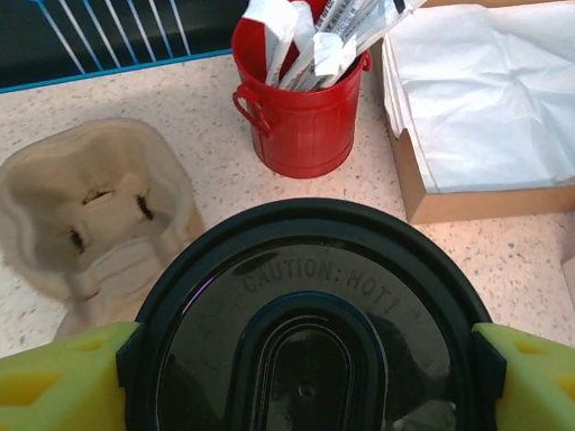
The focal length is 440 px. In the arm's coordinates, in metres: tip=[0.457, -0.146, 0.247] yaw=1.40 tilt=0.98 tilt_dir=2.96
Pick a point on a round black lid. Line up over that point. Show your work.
Round black lid: pixel (306, 312)
Spot straight below the gripper: (305, 348)
Offset right in the image ≈ 0.000 m
Offset up in the image ≈ 0.006 m
Image right, in the arm's axes = (cos(yaw), sin(yaw)) = (cos(1.40), sin(1.40)) = (0.170, 0.985)
Image up, in the arm's axes = (-sin(yaw), cos(yaw)) = (-0.985, 0.170)
Move = offset right × image right + offset up × image up = 0.000 × (0.170, 0.985) + 0.006 × (-0.985, 0.170) = (-0.006, 0.001) m
New position = tip + move = (0.457, -0.146) + (-0.006, 0.001) = (0.451, -0.145) m
Distance to move = √((-0.006)² + 0.001²) = 0.006 m
Lined up before the move (within 0.02 m)? 0.006 < 0.02, so yes
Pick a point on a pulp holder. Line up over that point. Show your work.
Pulp holder: pixel (87, 204)
Spot straight below the gripper: (305, 348)
Offset right in the image ≈ -0.148 m
Offset up in the image ≈ 0.119 m
Image right, in the arm's axes = (cos(yaw), sin(yaw)) = (cos(1.40), sin(1.40)) = (0.170, 0.985)
Image up, in the arm's axes = (-sin(yaw), cos(yaw)) = (-0.985, 0.170)
Move = offset right × image right + offset up × image up = -0.148 × (0.170, 0.985) + 0.119 × (-0.985, 0.170) = (-0.142, -0.126) m
New position = tip + move = (0.457, -0.146) + (-0.142, -0.126) = (0.315, -0.272) m
Distance to move = √((-0.142)² + (-0.126)²) = 0.190 m
Lined up before the move (within 0.02 m)? 0.190 ≥ 0.02, so no
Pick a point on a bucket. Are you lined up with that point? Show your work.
Bucket: pixel (300, 116)
Spot straight below the gripper: (305, 348)
Offset right in the image ≈ -0.002 m
Offset up in the image ≈ 0.171 m
Image right, in the arm's axes = (cos(yaw), sin(yaw)) = (cos(1.40), sin(1.40)) = (0.170, 0.985)
Image up, in the arm's axes = (-sin(yaw), cos(yaw)) = (-0.985, 0.170)
Move = offset right × image right + offset up × image up = -0.002 × (0.170, 0.985) + 0.171 × (-0.985, 0.170) = (-0.169, 0.027) m
New position = tip + move = (0.457, -0.146) + (-0.169, 0.027) = (0.288, -0.119) m
Distance to move = √((-0.169)² + 0.027²) = 0.171 m
Lined up (within 0.02 m)? 0.171 ≥ 0.02, so no
